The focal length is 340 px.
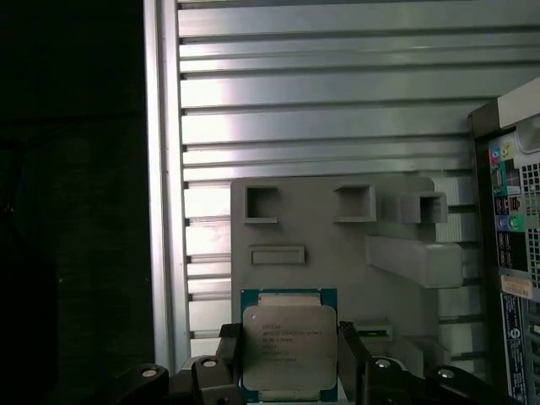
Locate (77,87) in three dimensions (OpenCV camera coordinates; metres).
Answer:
(-0.688, -0.427, 1.194)

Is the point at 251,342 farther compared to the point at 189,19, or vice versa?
the point at 189,19

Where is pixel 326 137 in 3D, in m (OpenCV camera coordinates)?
(0.064, -0.074, 0.364)

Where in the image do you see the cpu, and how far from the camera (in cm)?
(288, 338), 15.0 cm

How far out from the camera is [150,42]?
36.2cm

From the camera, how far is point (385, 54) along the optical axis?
368 mm

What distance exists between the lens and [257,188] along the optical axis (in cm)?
35.3

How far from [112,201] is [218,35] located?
0.972 meters

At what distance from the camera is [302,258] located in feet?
1.111

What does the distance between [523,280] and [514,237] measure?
0.041 m

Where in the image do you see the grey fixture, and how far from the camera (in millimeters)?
(337,254), 352 millimeters

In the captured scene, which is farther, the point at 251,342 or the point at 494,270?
the point at 494,270

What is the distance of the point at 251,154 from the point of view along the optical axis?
1.189 ft

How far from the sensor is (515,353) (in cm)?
33.9

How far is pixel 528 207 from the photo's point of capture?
0.989ft

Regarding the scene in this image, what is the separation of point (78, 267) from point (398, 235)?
116.0 cm

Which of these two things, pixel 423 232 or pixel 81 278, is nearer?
pixel 423 232

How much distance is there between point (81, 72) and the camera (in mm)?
1195

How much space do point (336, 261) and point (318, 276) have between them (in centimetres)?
2.5
